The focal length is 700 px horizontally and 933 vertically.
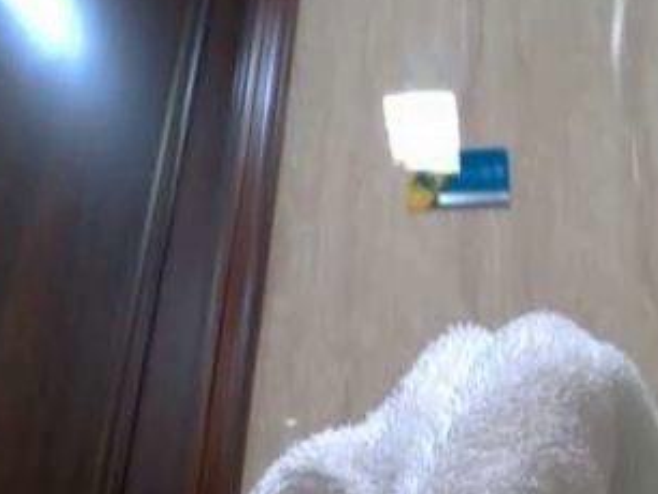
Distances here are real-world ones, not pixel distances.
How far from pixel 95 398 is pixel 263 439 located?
27.0cm

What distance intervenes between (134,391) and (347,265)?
29.9cm

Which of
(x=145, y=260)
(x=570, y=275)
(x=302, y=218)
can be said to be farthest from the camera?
(x=145, y=260)

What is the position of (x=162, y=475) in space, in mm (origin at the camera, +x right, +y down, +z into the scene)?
(-188, 198, 816)

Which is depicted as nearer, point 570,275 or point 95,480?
point 570,275

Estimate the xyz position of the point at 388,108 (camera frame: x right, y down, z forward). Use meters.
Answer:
(0.074, -0.123, 0.839)

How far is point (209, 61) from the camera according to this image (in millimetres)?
1049

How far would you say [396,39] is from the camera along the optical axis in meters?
0.881

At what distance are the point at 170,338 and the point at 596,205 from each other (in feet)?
1.704

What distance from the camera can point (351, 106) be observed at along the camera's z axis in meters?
0.853

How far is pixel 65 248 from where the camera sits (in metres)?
0.973

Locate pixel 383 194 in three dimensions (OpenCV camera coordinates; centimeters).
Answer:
(6.5, -4.4, 78.6)

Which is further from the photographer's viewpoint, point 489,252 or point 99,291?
point 99,291

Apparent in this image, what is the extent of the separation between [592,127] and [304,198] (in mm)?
332

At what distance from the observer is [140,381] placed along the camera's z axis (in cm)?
87.1

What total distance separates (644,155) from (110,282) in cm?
66.3

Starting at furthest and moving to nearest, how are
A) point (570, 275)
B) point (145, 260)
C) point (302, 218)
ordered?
1. point (145, 260)
2. point (302, 218)
3. point (570, 275)

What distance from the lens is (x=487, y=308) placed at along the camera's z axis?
71.8 cm

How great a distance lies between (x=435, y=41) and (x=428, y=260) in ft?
0.774

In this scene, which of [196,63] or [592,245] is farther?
[196,63]

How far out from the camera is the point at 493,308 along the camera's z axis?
2.362ft

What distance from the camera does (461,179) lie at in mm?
771

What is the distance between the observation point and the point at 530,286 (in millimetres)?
716
